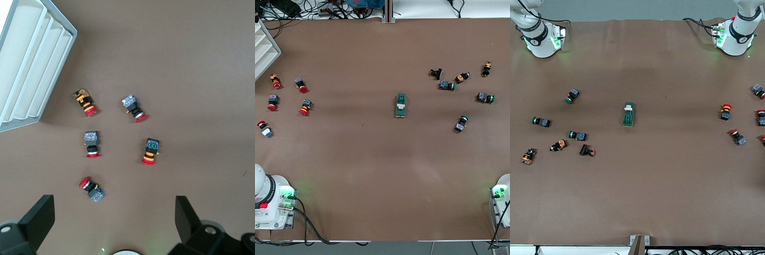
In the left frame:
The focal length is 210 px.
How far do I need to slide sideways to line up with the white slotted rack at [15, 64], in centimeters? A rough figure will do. It's 20 centimeters to the left.
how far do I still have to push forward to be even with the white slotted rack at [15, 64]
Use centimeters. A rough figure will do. 23 centimeters along the approach axis.
